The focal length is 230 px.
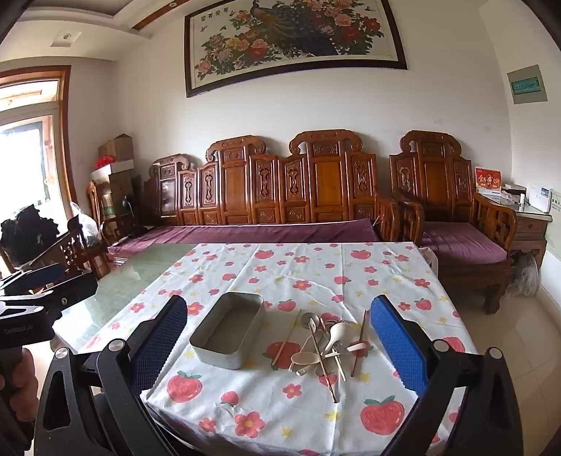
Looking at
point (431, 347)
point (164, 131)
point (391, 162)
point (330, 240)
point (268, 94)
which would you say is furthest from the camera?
point (164, 131)

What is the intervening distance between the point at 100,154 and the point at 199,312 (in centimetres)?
236.4

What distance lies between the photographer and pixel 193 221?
182.7 cm

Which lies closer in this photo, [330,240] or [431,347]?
[431,347]

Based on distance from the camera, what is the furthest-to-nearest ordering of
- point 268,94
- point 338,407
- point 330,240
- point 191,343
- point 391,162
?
point 268,94 > point 391,162 > point 330,240 > point 191,343 > point 338,407

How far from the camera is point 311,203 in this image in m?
1.562

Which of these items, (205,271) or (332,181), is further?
(332,181)

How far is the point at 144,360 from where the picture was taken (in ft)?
0.210

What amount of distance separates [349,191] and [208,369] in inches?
54.06

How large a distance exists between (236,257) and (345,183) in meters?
0.951

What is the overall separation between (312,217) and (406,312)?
1.127 m

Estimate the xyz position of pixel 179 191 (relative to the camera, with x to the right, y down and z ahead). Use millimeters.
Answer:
(-889, -330, 1846)

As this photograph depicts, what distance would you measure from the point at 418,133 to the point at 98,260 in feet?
9.225

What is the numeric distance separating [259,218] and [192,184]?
685 mm

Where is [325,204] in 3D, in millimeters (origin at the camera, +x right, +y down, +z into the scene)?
(310, -160, 1538)

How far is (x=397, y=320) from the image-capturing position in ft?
0.273

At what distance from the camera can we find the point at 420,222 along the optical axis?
2.892 feet

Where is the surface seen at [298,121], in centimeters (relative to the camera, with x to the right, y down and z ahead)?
(13.5, -77.6, 151.7)

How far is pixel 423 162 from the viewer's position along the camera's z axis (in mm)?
1308

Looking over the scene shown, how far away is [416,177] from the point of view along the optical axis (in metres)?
1.341

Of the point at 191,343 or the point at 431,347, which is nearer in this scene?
the point at 431,347

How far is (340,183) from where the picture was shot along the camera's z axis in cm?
149.3

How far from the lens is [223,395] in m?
0.328
